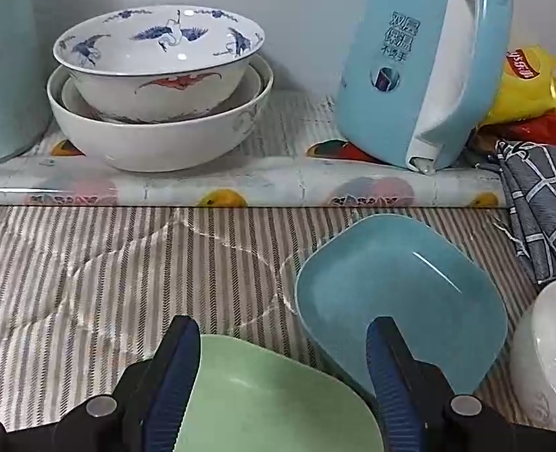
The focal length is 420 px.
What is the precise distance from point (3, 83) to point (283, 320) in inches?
11.85

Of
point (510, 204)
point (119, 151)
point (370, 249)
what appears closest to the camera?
point (119, 151)

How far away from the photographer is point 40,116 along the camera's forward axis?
34.5 centimetres

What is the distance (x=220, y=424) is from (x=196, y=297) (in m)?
0.091

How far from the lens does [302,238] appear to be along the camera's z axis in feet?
1.054

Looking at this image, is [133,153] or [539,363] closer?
[539,363]

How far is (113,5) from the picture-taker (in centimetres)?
36.2

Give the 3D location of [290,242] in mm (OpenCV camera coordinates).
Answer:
(9, 13, 316)

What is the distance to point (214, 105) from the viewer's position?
0.307 metres

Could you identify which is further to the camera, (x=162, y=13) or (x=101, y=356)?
(x=162, y=13)

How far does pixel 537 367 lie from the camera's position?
0.678 feet

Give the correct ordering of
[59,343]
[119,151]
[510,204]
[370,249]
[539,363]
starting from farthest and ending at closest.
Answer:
[510,204]
[370,249]
[119,151]
[59,343]
[539,363]

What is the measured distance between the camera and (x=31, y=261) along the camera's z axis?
26.8cm

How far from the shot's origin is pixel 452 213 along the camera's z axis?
36.7 centimetres

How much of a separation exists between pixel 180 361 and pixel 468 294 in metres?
0.256

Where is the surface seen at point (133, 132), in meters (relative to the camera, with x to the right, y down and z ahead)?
(-0.096, -0.061, 0.259)

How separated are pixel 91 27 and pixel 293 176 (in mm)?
237

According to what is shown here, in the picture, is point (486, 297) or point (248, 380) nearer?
point (248, 380)

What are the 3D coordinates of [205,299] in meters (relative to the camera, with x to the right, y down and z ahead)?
(-0.049, 0.050, 0.274)

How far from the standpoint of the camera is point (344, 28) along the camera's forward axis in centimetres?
42.4

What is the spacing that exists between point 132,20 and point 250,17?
12.5cm

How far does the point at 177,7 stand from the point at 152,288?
27.9 centimetres

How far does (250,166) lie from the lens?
34.6 centimetres
